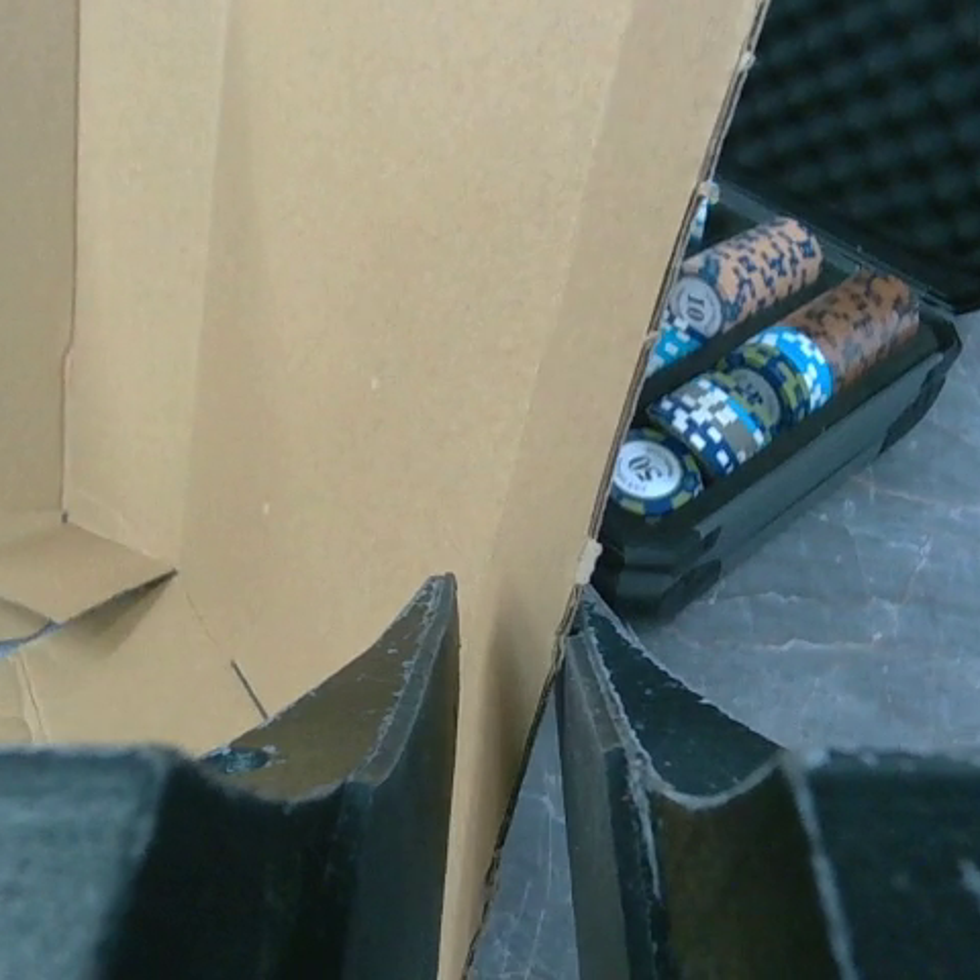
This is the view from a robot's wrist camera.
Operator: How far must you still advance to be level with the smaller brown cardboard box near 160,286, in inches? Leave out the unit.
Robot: 5.7
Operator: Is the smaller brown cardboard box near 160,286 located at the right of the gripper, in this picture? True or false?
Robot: false
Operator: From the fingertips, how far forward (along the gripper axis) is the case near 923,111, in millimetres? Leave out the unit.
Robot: 278
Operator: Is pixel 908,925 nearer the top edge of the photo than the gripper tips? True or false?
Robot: false
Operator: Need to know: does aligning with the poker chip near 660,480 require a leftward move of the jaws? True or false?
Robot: false
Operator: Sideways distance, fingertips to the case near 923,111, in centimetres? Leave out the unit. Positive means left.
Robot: -17.5
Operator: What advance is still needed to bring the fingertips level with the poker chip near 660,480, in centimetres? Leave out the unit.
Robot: 12.1
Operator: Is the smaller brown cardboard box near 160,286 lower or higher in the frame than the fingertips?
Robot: higher
